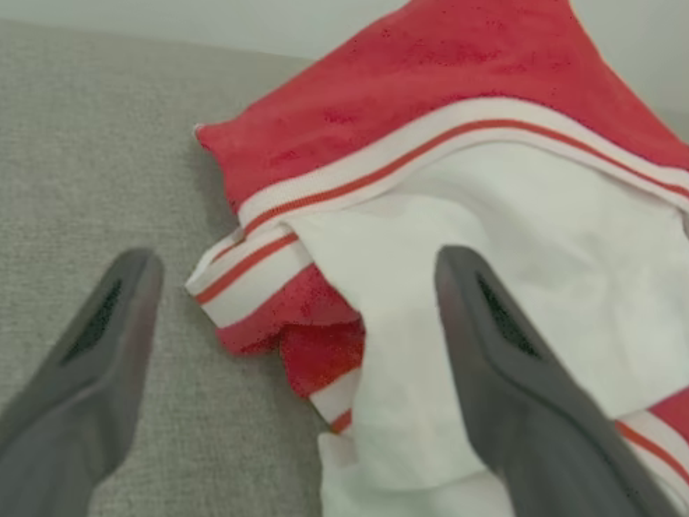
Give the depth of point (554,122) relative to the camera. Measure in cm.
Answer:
About 20.0 cm from the camera.
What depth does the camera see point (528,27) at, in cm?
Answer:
The camera is 21.1 cm from point (528,27).
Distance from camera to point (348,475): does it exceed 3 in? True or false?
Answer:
true
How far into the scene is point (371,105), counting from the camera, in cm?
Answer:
21.4 cm, roughly.
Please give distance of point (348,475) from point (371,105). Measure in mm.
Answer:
Just about 108 mm.
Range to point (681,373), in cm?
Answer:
The camera is 18.0 cm from point (681,373).
